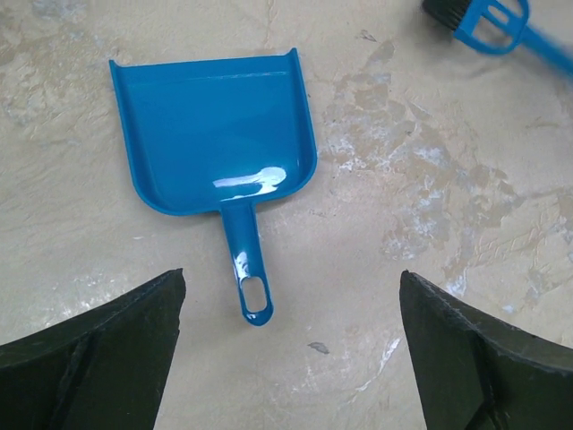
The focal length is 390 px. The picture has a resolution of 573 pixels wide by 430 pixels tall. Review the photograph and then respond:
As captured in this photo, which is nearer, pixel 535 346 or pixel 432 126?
pixel 535 346

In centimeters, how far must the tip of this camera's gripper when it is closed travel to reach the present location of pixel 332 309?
12.4

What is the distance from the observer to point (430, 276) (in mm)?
276

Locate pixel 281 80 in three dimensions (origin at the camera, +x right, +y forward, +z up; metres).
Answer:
(-0.003, 0.281, 0.098)

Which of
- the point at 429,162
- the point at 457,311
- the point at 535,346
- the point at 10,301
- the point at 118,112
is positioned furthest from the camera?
the point at 429,162

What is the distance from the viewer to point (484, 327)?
88 millimetres

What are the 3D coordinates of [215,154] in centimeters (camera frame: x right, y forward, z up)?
(-4.8, 26.5, 4.1)

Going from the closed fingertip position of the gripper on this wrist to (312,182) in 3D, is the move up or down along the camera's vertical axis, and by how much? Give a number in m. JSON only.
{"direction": "up", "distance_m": 0.049}

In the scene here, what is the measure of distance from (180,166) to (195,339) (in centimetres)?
11.2

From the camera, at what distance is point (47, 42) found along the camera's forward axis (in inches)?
10.36

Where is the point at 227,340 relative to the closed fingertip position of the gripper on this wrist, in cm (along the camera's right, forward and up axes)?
(-3.9, 10.1, -5.5)

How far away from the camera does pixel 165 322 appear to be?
5.09 inches

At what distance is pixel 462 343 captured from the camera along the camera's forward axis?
0.282 feet

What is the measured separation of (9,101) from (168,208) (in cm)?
12.1

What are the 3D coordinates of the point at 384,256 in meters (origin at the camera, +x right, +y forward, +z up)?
(0.071, 0.273, -0.030)

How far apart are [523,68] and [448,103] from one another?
84 mm

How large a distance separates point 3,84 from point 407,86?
0.279 meters

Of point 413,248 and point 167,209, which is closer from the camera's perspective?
point 167,209

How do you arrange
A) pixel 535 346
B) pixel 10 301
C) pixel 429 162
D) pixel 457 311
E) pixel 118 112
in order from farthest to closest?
pixel 429 162 > pixel 118 112 > pixel 10 301 > pixel 457 311 > pixel 535 346

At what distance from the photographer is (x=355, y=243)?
272 mm

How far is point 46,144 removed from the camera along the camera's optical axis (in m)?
0.253

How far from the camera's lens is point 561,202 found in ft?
0.991

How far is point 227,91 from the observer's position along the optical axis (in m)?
0.274

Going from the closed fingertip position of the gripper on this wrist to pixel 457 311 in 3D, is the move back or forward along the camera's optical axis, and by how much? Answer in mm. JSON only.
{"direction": "back", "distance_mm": 49}

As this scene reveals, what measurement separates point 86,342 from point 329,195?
20.7cm

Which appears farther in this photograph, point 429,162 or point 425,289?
point 429,162

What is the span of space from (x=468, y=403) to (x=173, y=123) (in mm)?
239
